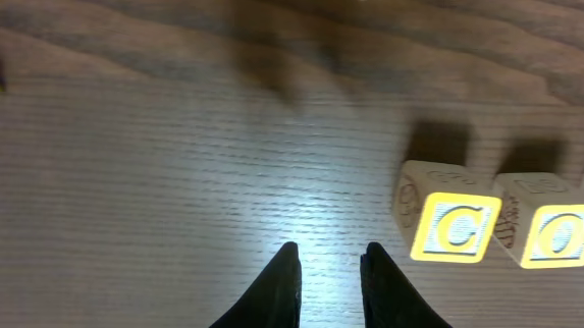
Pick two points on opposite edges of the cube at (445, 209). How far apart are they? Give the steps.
True size ≈ 4.0 cm
Endpoints: (440, 260), (450, 165)
Size in pixels = √((450 − 440)² + (260 − 165)²) = 96 px
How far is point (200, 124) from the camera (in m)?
0.133
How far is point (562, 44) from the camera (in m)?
0.135
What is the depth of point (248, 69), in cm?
12.7
